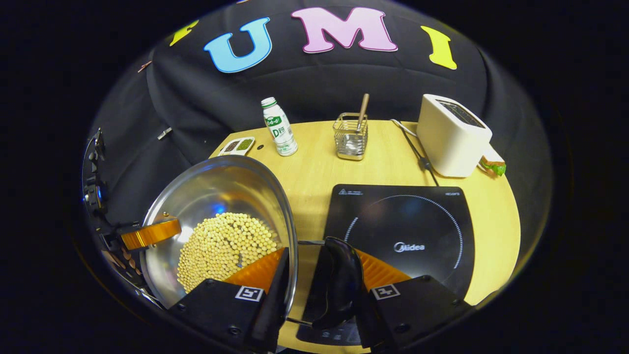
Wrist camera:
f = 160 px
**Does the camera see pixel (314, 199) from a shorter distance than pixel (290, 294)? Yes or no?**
no

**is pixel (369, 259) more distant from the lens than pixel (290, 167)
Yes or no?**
no

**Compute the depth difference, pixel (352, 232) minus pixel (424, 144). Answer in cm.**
-13.3 centimetres

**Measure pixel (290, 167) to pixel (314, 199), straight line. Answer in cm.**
14.3 centimetres

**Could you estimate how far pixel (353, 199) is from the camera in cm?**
26.4 centimetres

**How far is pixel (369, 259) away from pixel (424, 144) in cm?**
41.6 centimetres

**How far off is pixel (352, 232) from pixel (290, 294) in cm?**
16.8 centimetres

